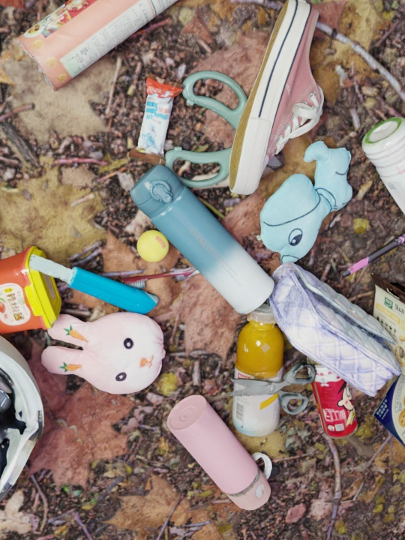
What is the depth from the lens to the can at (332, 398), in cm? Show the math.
Edge pixels: (312, 360), (333, 437)
Physical size across the view ≈ 11.9 cm
Apparent size = √((333 − 312)² + (437 − 360)²) = 80 px
Focal length ≈ 690 px
Distance from the camera = focal length × physical size / apparent size = 690 × 11.9 / 80 = 102.6 cm
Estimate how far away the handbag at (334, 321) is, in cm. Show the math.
Edge pixels: (274, 286), (400, 374)
Physical size across the view ≈ 20.6 cm
Apparent size = √((400 − 274)² + (374 − 286)²) = 154 px
Distance from the camera = focal length × physical size / apparent size = 690 × 20.6 / 154 = 92.3 cm
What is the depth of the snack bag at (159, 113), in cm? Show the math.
Edge pixels: (165, 81), (143, 161)
Physical size across the view ≈ 10.0 cm
Apparent size = √((165 − 143)² + (161 − 81)²) = 83 px
Distance from the camera = focal length × physical size / apparent size = 690 × 10.0 / 83 = 83.1 cm
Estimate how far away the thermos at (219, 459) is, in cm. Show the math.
Edge pixels: (175, 404), (269, 498)
Physical size across the view ≈ 19.2 cm
Apparent size = √((269 − 175)² + (498 − 404)²) = 133 px
Distance from the camera = focal length × physical size / apparent size = 690 × 19.2 / 133 = 99.6 cm
